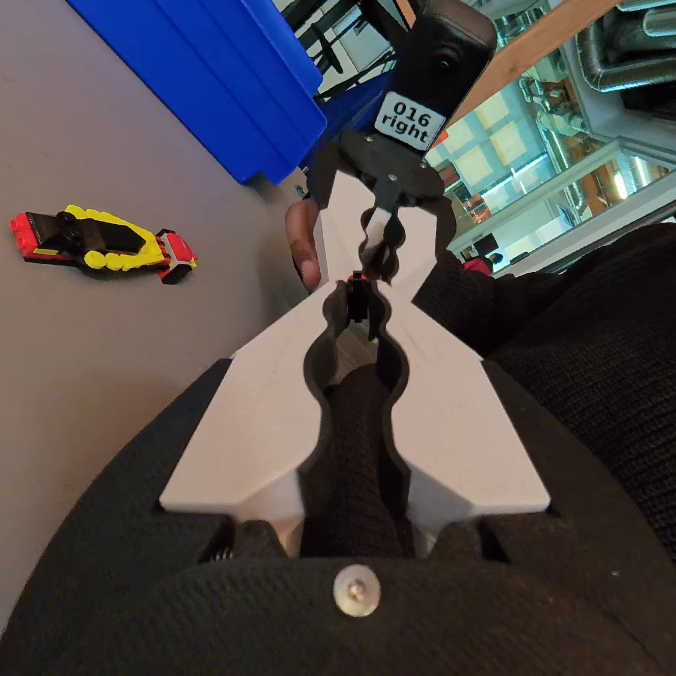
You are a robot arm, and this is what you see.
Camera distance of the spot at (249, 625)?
5.0 centimeters.
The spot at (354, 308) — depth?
15.1 centimeters.
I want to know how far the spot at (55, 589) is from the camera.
5.8 centimeters.
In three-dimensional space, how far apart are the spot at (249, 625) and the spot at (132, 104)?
34.2 centimeters.
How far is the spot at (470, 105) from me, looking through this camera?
240.9 centimeters.
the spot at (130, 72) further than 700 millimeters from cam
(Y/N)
N.
